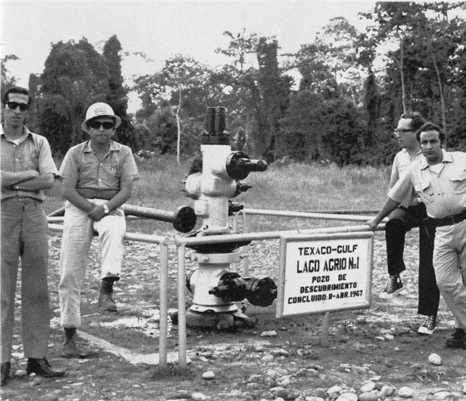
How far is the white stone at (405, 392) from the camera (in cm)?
493.0
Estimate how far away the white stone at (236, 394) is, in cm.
492.2
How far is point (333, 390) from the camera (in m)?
4.945
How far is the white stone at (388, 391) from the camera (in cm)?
494.5
